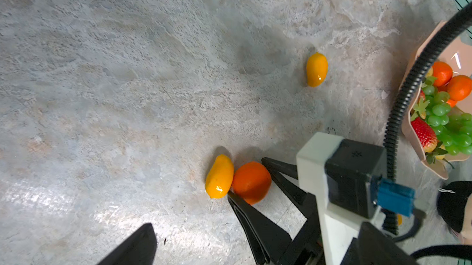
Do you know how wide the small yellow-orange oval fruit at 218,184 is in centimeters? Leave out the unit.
2.4

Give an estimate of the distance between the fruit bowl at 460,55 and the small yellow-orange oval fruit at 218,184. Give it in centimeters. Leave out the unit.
49.2

